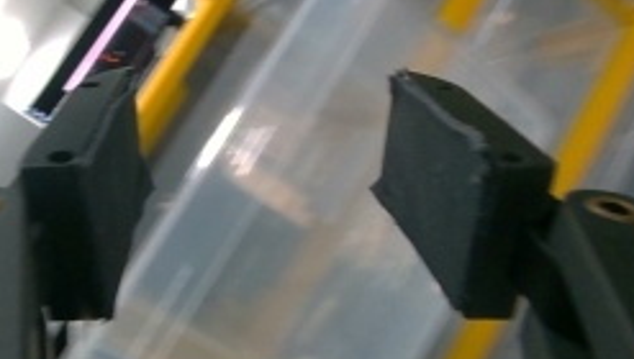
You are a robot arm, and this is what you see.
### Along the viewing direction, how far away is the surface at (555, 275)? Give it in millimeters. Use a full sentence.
From where the picture was taken, the surface at (555, 275) is about 85 millimeters away.

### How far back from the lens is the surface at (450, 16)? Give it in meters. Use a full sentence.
From the viewpoint of this photo, the surface at (450, 16) is 0.266 meters away.

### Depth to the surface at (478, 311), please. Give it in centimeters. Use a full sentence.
The distance between the lens and the surface at (478, 311) is 9.8 centimeters.

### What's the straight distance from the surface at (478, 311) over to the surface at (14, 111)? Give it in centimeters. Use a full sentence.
The vector from the surface at (478, 311) to the surface at (14, 111) has a length of 157.6 centimeters.

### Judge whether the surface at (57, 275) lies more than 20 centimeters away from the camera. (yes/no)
no

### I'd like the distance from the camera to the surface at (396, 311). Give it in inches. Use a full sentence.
Measured from the camera, the surface at (396, 311) is 6.4 inches away.

